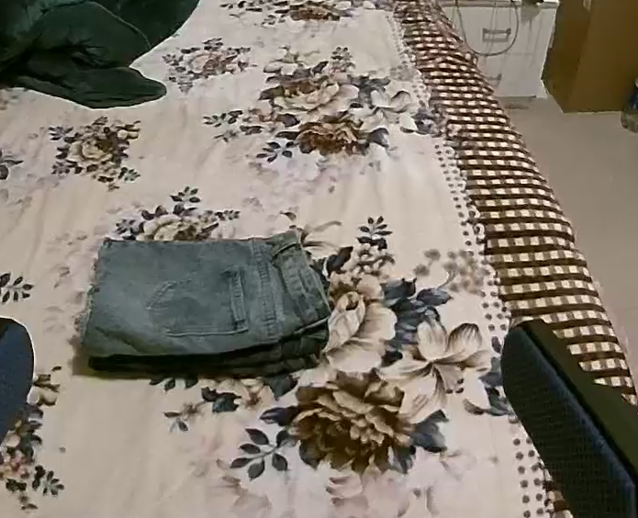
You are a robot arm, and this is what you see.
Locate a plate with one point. I'd need a view that shows the plate, and this one doesn't.
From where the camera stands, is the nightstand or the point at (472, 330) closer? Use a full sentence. Between the nightstand and the point at (472, 330), the one that comes first in depth is the point at (472, 330).
